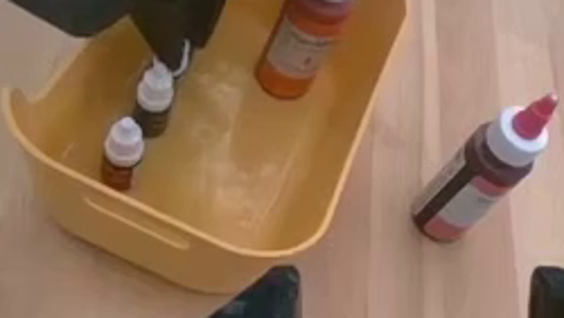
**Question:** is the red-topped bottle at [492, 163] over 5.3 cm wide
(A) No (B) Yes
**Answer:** A

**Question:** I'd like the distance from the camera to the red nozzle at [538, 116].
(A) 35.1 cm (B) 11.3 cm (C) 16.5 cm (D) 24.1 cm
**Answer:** A

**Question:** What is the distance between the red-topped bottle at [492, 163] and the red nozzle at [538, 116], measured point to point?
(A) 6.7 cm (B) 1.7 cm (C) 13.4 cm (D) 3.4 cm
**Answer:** D

